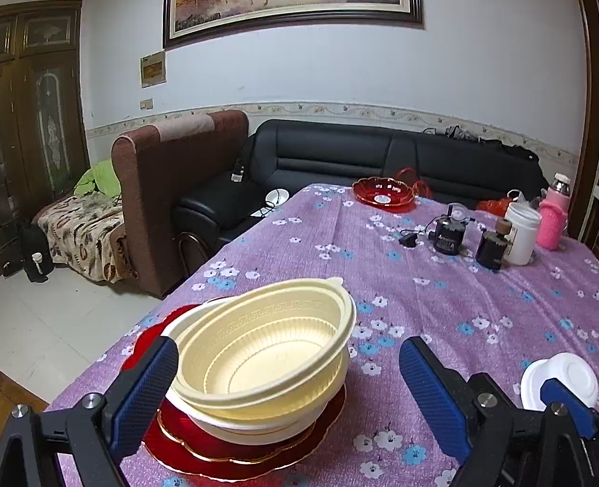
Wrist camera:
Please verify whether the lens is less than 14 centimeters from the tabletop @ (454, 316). No.
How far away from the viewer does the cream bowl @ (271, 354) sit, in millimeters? 245 millimeters.
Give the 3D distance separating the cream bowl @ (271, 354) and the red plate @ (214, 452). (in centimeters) 10.2 centimeters.
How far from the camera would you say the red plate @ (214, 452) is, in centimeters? 17.4 centimeters.
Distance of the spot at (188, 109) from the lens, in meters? 2.015 meters.
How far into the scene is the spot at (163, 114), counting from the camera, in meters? 2.102 meters.
